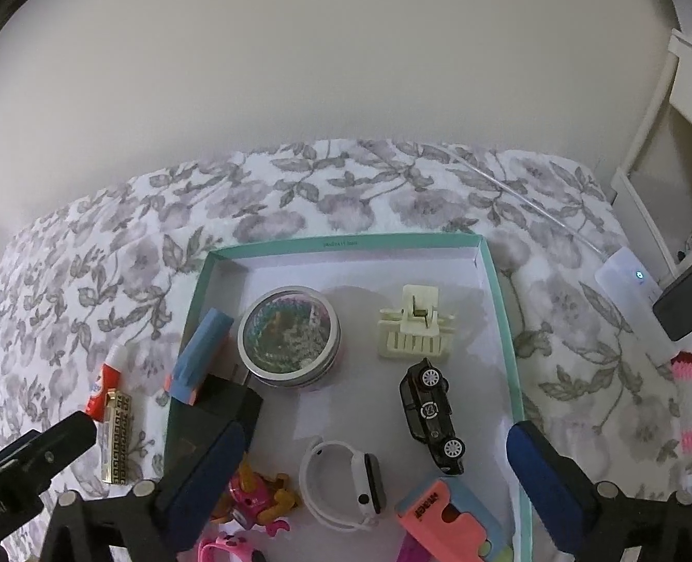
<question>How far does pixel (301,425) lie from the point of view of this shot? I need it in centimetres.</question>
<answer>19.7 cm or so.</answer>
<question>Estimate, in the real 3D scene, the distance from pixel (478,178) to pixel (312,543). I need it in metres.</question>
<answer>0.374 m</answer>
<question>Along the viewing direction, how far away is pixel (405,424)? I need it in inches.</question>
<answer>Somewhere near 7.5 in.</answer>
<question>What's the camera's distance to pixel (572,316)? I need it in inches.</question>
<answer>Depth: 8.7 in.</answer>
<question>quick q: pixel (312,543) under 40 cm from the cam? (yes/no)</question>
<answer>Yes</answer>
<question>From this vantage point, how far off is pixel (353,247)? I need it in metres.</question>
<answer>Somewhere near 0.259 m.</answer>
